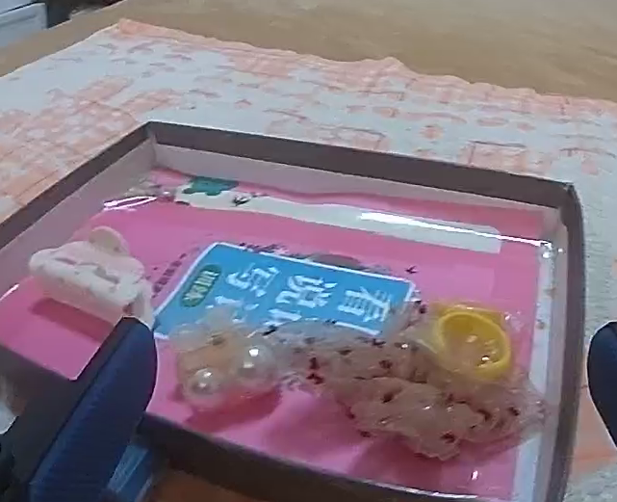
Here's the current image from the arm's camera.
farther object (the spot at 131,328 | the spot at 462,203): the spot at 462,203
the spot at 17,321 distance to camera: 29.6 centimetres
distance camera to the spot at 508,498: 20.3 centimetres
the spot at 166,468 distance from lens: 22.2 centimetres
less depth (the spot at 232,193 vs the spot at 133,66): the spot at 232,193
